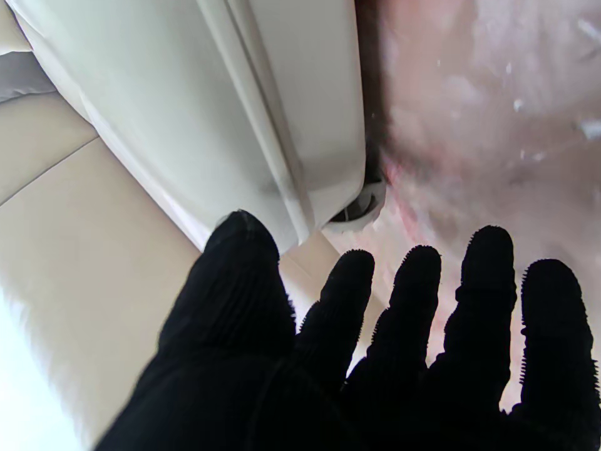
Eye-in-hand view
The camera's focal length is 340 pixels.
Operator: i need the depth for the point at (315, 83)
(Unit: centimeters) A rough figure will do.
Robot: I'd estimate 13 centimeters.
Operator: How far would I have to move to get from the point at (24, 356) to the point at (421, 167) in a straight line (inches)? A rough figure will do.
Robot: The distance is about 20 inches.
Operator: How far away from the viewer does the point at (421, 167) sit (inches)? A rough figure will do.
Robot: That's 7 inches.
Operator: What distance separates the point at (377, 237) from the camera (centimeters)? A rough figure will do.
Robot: 29 centimeters, roughly.
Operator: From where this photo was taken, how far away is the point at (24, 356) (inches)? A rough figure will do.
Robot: Its depth is about 18 inches.
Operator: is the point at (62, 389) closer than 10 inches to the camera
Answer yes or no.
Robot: no
